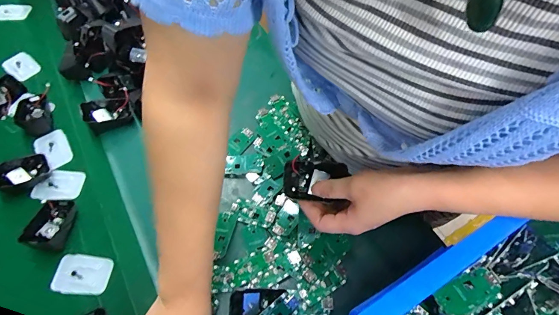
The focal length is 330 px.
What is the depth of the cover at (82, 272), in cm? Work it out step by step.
Endpoints: (54, 274), (111, 274)
True span ≈ 7.2 cm
Apparent span = 111 - 54 = 57 px
Depth = focal length * true span / apparent span = 330 * 7.2 / 57 = 41.7 cm
